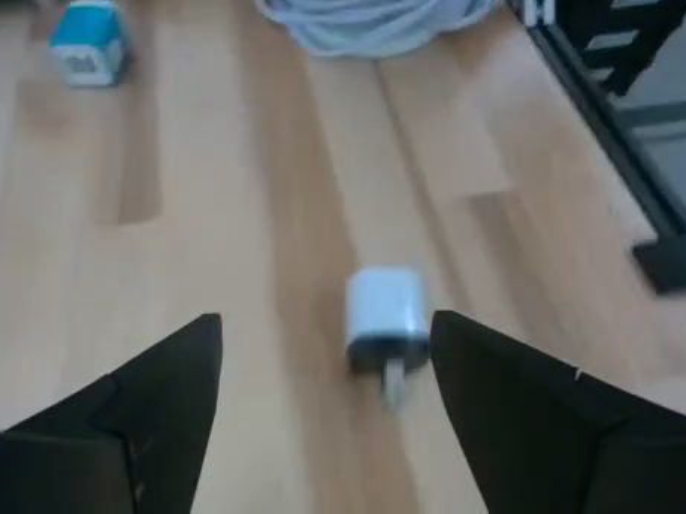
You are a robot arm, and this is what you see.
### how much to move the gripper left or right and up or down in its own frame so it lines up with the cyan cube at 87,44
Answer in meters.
Left: 0.124 m; up: 0.072 m.

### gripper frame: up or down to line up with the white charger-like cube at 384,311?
Down.

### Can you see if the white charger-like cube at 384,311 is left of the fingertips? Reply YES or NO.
NO.

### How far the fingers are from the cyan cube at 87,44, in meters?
0.244 m.

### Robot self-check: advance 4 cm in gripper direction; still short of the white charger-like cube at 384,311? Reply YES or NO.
YES.

